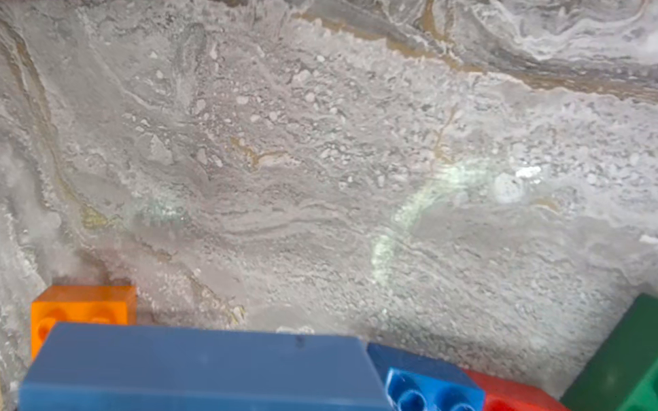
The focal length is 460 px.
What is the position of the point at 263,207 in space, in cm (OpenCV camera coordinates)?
(-2.5, 0.1, 16.6)

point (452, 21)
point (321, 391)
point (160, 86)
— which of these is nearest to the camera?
point (321, 391)

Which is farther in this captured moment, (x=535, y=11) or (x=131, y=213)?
(x=535, y=11)

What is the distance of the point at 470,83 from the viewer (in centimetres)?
17.9

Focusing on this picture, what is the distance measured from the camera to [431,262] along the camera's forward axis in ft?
0.600

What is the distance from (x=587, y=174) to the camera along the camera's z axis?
0.633 feet

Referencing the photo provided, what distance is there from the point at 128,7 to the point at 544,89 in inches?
5.93

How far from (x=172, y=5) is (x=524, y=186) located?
140 millimetres

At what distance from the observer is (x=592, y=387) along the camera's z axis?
0.193 m

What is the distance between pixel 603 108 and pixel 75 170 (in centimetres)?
18.9

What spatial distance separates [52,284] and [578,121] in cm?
19.6

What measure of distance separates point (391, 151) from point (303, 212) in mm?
37

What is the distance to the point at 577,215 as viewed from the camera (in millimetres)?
193

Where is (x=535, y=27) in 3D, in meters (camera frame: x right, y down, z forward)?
(0.070, -0.060, 0.183)

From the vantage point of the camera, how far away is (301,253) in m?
0.171

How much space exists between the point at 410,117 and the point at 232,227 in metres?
0.074

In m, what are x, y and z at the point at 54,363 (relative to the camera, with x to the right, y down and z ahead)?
(-0.049, 0.027, 0.075)

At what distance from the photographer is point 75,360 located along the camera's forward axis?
76 millimetres

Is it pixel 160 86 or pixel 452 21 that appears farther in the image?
pixel 452 21

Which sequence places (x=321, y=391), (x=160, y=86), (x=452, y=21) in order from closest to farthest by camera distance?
(x=321, y=391) < (x=160, y=86) < (x=452, y=21)

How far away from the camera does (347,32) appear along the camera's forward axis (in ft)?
0.548

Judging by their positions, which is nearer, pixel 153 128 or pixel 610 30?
pixel 153 128

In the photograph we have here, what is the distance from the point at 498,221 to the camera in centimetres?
18.7
